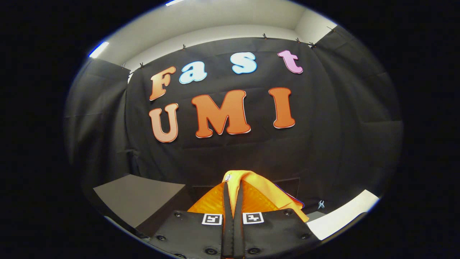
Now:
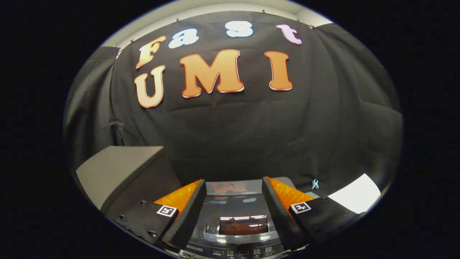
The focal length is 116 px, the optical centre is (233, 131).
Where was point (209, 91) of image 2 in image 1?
[219, 133]
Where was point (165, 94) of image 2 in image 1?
[179, 133]
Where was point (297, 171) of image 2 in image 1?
[304, 196]
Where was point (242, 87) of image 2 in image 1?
[249, 129]
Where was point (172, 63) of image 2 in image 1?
[184, 101]
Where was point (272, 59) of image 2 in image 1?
[275, 97]
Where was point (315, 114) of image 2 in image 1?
[318, 145]
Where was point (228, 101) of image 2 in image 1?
[237, 142]
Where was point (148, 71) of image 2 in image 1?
[162, 107]
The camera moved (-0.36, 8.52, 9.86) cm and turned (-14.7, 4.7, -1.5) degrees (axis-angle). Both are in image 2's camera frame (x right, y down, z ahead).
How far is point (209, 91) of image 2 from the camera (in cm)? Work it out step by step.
Same point in image 1: (219, 133)
Lens distortion: too large to triangulate
Depth ≈ 65.0 cm
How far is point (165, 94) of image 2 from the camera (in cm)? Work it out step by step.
Same point in image 1: (179, 133)
Lens distortion: too large to triangulate
Depth ≈ 64.6 cm
